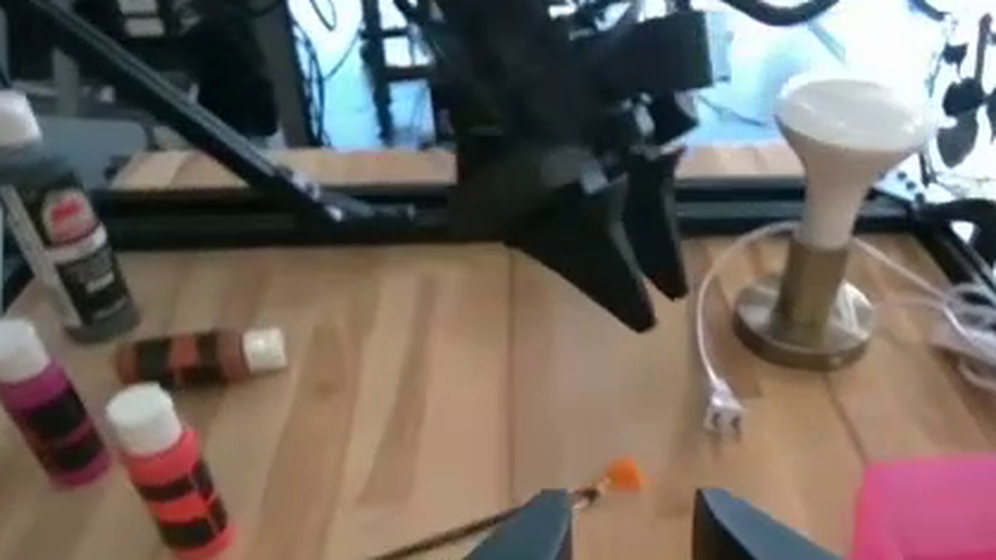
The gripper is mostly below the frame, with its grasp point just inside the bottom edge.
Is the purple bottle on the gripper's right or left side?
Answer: The purple bottle is positioned to the gripper's left.
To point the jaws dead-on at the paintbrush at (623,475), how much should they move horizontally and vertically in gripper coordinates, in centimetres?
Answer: In the gripper frame, pointing the fingers straight at the paintbrush at (623,475) calls for a shift of 1.7 cm right and 14.8 cm down.
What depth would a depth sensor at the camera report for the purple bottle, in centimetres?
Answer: In this image, the depth of the purple bottle is roughly 39.7 cm.
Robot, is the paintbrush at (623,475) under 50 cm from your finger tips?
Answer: Yep
